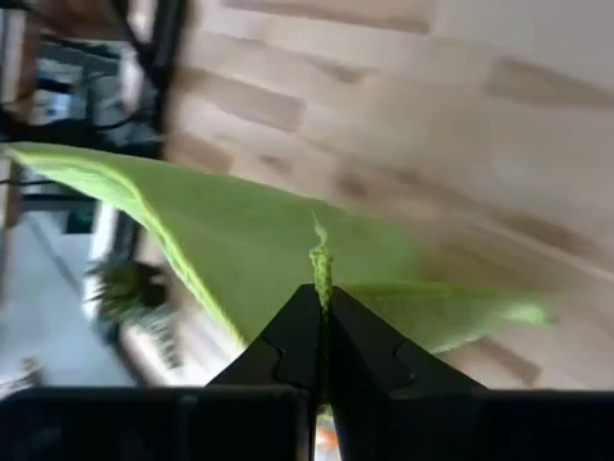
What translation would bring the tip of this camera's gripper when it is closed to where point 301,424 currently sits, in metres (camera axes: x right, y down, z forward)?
(-0.006, -0.003, -0.073)

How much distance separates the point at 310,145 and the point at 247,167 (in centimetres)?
11.2

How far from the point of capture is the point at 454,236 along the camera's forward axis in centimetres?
37.7

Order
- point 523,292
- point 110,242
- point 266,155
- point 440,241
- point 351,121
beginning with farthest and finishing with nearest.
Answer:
point 110,242, point 266,155, point 351,121, point 440,241, point 523,292

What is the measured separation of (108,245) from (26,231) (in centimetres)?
413.1

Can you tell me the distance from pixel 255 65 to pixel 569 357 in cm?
47.3

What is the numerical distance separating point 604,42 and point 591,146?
74 millimetres

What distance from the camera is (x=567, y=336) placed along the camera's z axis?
32.1 centimetres

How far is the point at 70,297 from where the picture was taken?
332.6 cm

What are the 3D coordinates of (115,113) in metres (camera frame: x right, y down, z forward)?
(-0.313, -0.191, 0.663)

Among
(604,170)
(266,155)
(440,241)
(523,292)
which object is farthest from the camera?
(266,155)

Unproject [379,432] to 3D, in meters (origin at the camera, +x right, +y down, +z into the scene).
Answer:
(0.011, 0.030, 0.062)

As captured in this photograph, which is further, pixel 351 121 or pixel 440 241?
pixel 351 121

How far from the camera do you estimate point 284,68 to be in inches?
20.28

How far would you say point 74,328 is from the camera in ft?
10.73

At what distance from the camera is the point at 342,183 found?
45.9cm

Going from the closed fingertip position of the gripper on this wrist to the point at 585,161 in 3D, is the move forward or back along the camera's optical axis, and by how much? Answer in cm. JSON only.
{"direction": "forward", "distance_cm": 20.3}

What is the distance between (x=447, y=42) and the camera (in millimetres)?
381

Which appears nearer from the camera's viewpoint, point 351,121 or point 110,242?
point 351,121

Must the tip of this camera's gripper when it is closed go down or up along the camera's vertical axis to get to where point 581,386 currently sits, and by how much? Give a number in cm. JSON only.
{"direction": "down", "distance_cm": 9.6}

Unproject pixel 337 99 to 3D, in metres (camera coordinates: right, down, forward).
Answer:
(0.033, -0.145, 0.461)

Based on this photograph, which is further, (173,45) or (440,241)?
(173,45)

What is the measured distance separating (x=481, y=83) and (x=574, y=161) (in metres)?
0.10

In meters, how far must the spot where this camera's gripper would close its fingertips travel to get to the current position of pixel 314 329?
0.03

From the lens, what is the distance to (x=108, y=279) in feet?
2.04

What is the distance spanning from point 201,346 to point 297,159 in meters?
0.33

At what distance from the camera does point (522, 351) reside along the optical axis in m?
0.34
